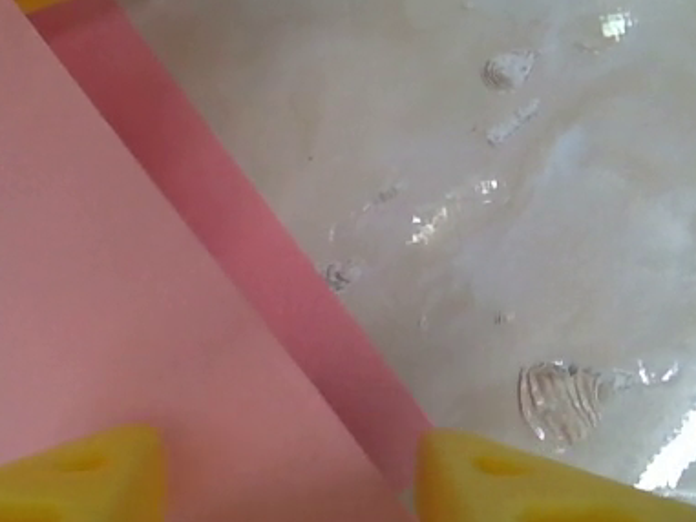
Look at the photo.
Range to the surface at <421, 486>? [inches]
3.8 inches
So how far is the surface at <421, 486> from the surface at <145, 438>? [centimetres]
3.5 centimetres
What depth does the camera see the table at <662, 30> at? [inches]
5.0 inches
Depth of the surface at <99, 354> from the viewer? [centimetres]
10.1 centimetres
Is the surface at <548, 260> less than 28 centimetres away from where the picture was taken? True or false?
true
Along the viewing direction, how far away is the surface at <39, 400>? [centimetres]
10.5 centimetres
